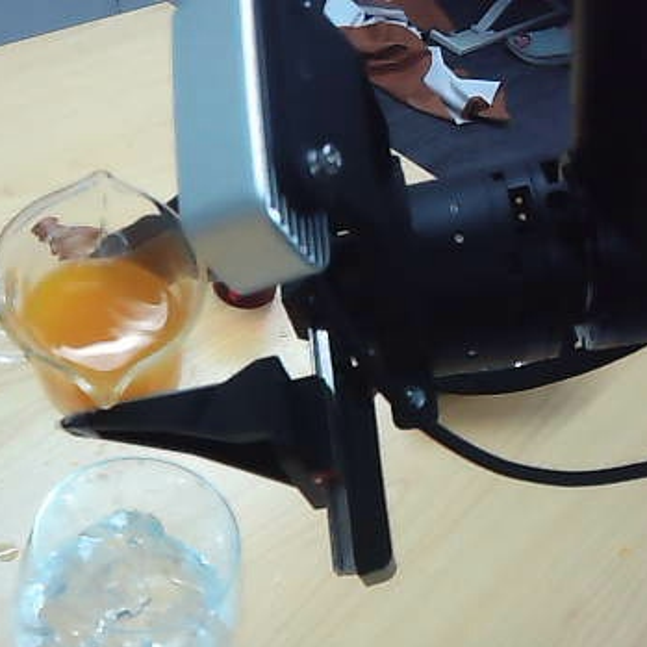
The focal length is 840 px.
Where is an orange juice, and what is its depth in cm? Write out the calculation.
Pixel: (101, 316)
Endpoints: (38, 344), (188, 308)
Size in pixels = √((188 - 38)² + (344 - 308)²) = 154 px
True size ≈ 4.3 cm
Distance = focal length × true size / size in pixels = 840 × 4.3 / 154 = 23.5 cm
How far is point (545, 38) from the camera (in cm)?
297.6
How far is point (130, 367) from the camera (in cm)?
23.6
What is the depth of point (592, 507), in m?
0.566
